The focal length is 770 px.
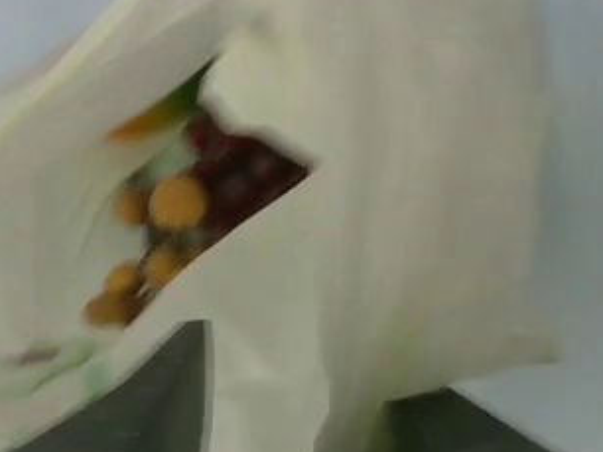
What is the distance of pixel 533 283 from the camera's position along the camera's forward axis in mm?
367

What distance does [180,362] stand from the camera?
0.117 m

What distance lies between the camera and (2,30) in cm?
63.0

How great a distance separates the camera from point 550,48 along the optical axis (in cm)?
39.2

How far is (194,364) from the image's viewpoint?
0.128m

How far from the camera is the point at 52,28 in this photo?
0.596 m

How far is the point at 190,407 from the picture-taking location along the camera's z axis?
12.2 cm

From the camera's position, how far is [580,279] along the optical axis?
1.174ft
